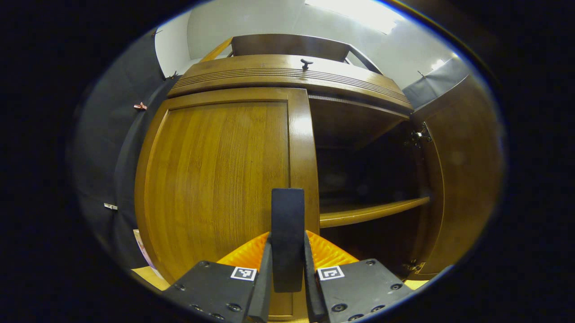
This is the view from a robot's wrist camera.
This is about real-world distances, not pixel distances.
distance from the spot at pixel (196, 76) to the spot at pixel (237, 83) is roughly 11.9 centimeters
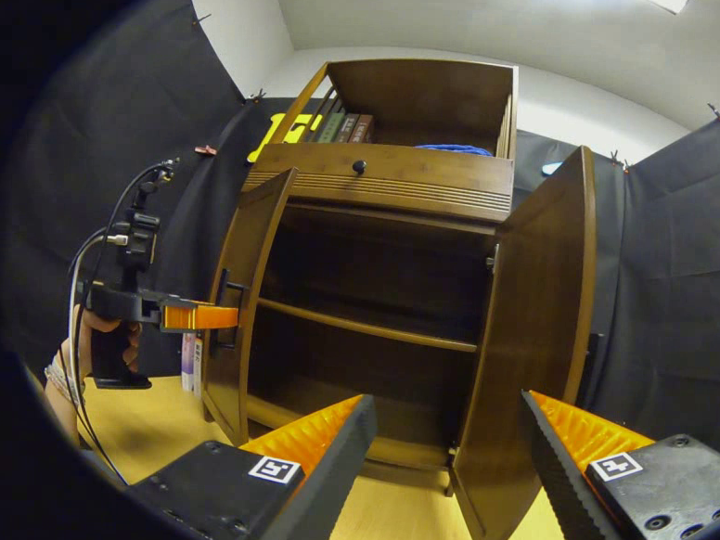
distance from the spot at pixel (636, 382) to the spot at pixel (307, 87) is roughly 151.6 centimeters
